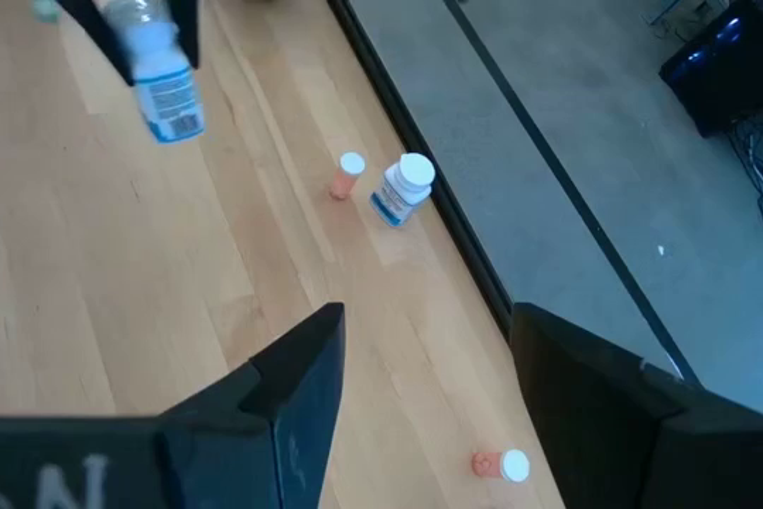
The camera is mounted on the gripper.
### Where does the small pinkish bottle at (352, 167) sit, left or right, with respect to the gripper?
Left.

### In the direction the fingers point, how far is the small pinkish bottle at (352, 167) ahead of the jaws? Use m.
0.382 metres.

